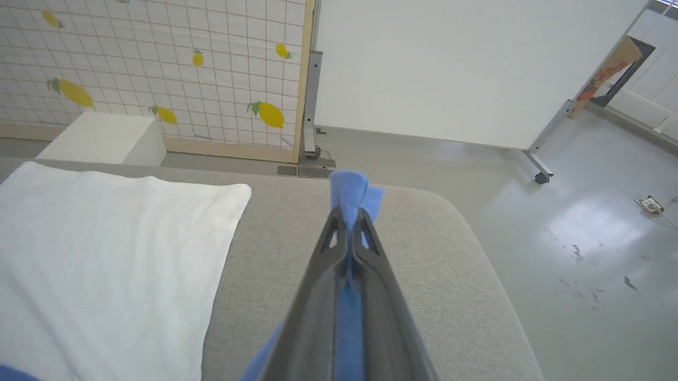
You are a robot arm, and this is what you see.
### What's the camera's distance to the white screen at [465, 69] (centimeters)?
about 97.2 cm

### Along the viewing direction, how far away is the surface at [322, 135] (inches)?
about 47.7 in

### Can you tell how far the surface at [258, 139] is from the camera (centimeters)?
about 92.1 cm

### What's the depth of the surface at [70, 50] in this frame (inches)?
about 25.9 in

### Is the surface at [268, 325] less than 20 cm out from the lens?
no

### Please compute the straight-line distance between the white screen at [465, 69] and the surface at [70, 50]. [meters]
about 1.253 m

